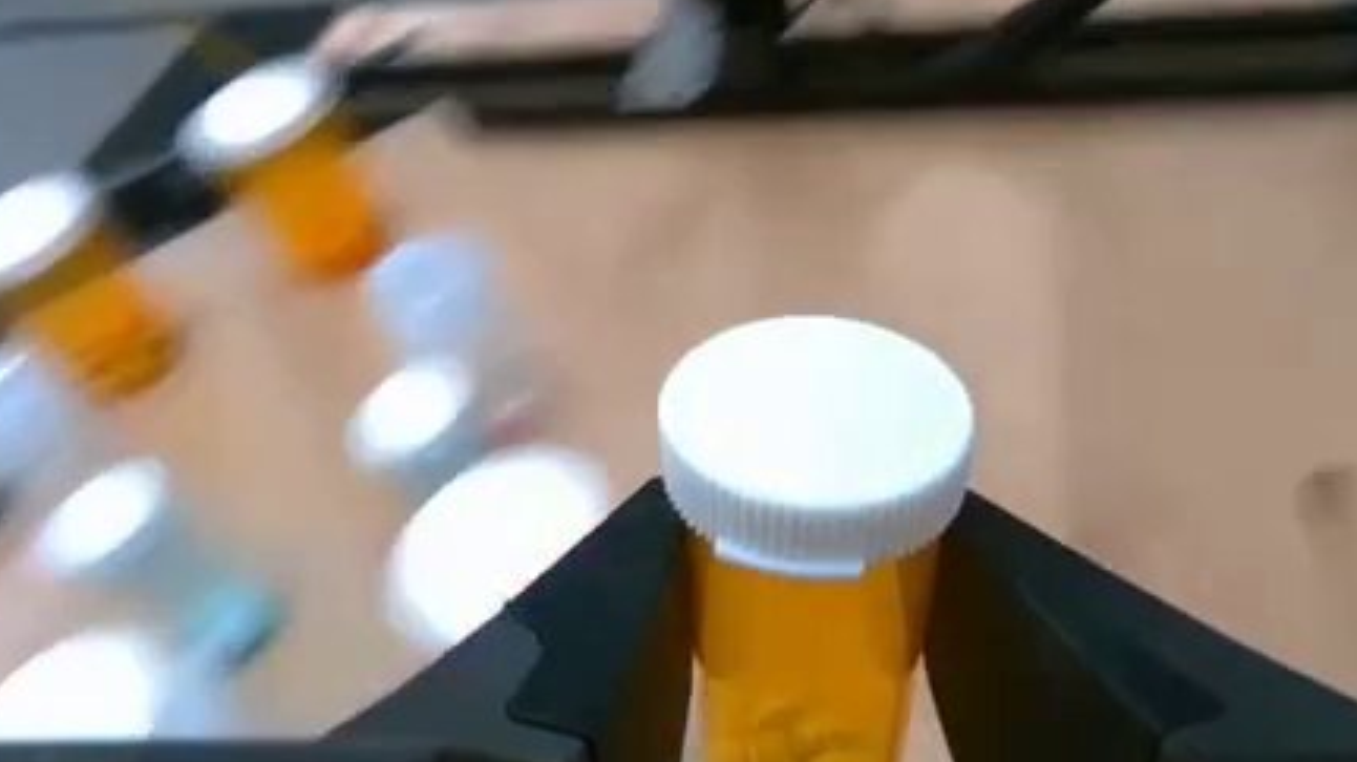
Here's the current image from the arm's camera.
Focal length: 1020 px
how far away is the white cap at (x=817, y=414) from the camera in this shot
8.8 cm.
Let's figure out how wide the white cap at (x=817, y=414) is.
2.6 cm.
